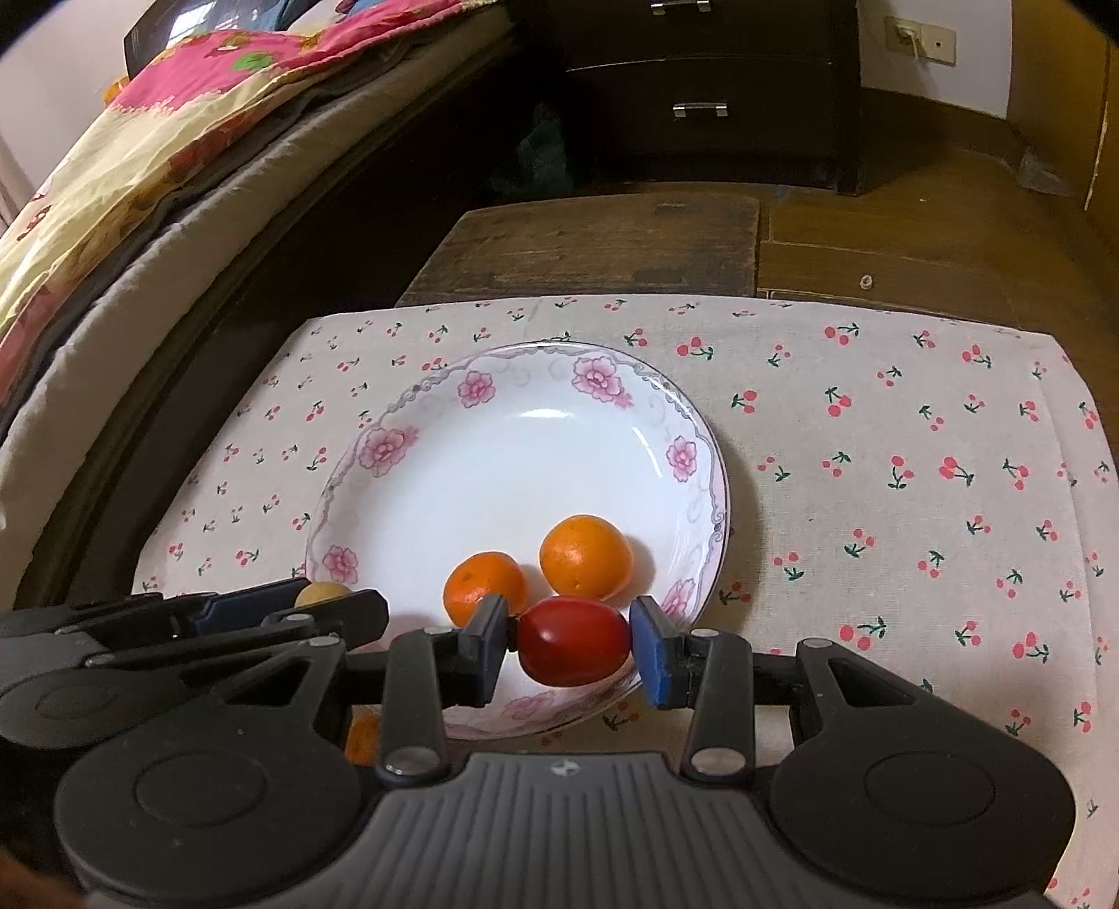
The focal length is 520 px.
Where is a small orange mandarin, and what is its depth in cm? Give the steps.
Pixel: (585, 554)
Edge pixels: (540, 550), (633, 562)
Size in the image = sqrt((633 - 540)**2 + (562 - 550)**2) = 94 px
Real size ~ 3.5 cm
Distance = focal length * real size / size in the image = 520 * 3.5 / 94 = 19.4 cm
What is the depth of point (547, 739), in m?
0.18
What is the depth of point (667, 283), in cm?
31.8
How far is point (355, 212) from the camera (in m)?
0.46
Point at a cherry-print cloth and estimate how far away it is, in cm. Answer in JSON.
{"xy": [922, 471], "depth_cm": 19.4}
